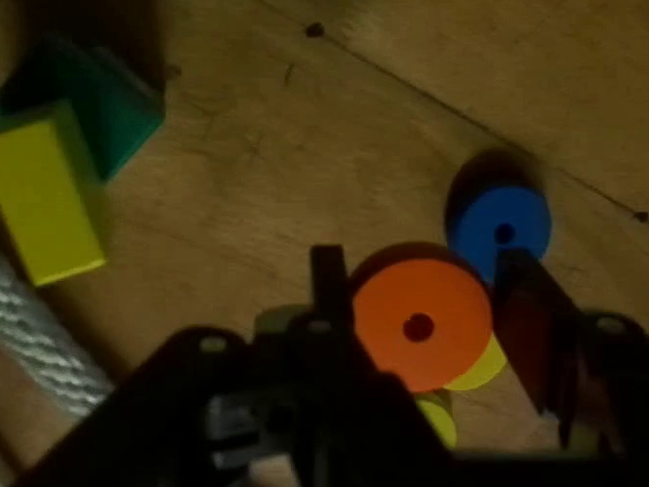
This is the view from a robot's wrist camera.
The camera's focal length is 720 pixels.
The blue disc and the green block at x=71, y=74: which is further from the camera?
the blue disc
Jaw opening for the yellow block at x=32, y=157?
roughly 0.022 m
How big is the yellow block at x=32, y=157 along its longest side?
roughly 0.037 m
